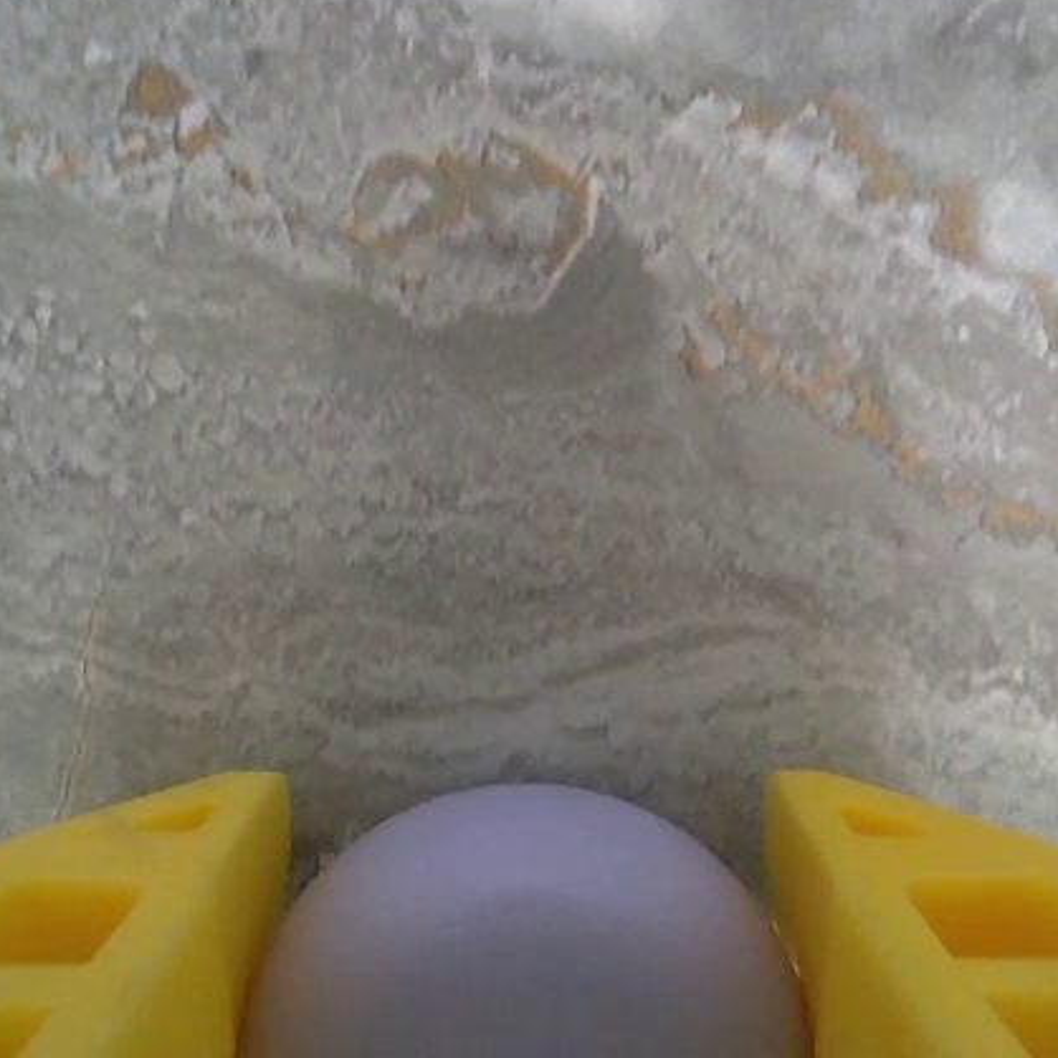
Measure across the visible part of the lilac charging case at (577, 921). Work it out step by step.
Physical size: about 3.9 cm
Edge pixels: (287, 921), (768, 921)
Size in pixels = 768 - 287 = 481 px
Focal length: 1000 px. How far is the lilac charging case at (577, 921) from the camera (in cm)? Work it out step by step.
Depth = focal length * physical size / size in pixels = 1000 * 3.9 / 481 = 8.1 cm
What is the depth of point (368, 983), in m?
0.074
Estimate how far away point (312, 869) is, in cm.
9.6
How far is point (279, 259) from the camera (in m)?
0.090
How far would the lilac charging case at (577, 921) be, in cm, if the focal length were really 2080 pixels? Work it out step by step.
Depth = focal length * physical size / size in pixels = 2080 * 3.9 / 481 = 16.9 cm
